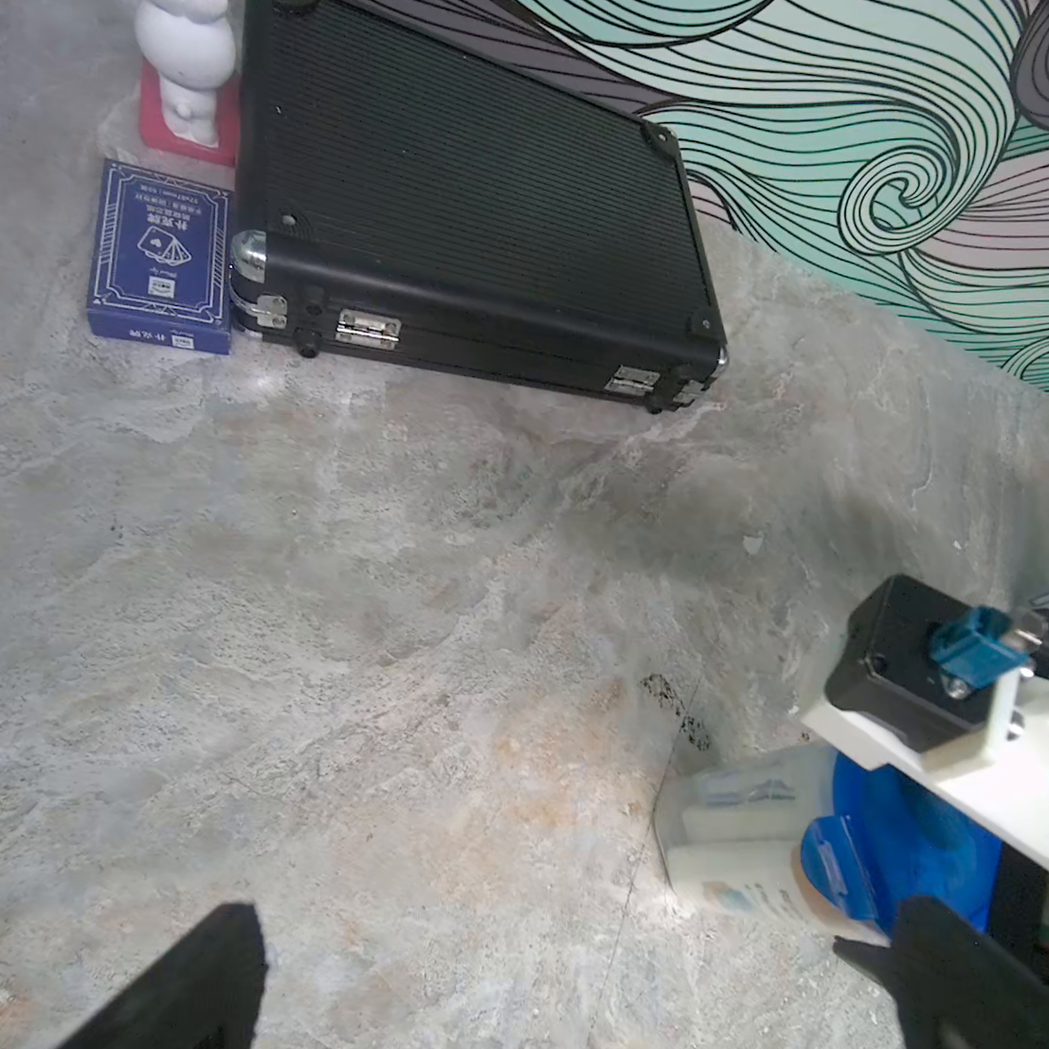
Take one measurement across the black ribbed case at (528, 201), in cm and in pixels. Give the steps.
Actual size ≈ 28.2 cm
Opposite edges: (239, 155), (696, 229)
Apparent size = √((696 - 239)² + (229 - 155)²) = 463 px
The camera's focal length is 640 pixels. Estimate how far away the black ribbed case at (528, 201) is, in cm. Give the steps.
Distance = focal length · actual size / apparent size = 640 · 28.2 / 463 = 39.0 cm
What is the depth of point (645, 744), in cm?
36.7
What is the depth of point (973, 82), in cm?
50.5
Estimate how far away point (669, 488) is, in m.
0.44
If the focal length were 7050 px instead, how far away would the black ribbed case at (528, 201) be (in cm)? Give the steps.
Distance = focal length · actual size / apparent size = 7050 · 28.2 / 463 = 429.4 cm
